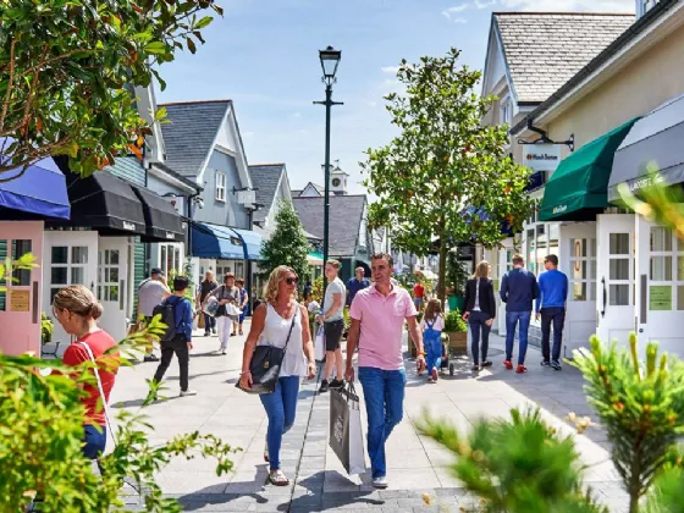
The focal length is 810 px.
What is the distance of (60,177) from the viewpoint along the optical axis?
11872 mm

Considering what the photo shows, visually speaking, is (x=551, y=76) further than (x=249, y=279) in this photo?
No

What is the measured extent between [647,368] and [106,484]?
130 centimetres

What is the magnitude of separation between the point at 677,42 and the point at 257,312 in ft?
27.0

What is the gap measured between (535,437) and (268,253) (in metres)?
36.6

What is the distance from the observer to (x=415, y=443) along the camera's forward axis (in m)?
7.77

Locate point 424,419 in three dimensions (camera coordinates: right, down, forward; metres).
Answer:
(0.13, 0.26, 1.28)

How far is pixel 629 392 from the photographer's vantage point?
1.33 m

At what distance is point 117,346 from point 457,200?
1438 centimetres

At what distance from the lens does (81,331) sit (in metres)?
4.66

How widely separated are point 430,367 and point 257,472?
5.96 meters

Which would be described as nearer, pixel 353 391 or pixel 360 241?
pixel 353 391

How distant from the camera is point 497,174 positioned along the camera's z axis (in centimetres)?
1590

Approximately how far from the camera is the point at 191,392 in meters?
11.1

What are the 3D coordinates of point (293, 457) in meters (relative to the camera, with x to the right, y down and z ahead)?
(-0.43, 1.82, 7.37)

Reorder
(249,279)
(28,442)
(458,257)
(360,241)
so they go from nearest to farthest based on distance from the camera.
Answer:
(28,442) → (458,257) → (249,279) → (360,241)

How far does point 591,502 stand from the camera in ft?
3.77

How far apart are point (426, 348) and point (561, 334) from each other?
2.60 m

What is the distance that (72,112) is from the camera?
705cm

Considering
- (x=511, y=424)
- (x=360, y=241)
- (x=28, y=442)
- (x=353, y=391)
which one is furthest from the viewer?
(x=360, y=241)

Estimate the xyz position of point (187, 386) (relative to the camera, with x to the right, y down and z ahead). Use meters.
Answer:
(-2.07, 1.75, 11.01)

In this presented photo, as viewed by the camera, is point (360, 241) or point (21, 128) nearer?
point (21, 128)

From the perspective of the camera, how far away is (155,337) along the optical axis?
7.68 feet
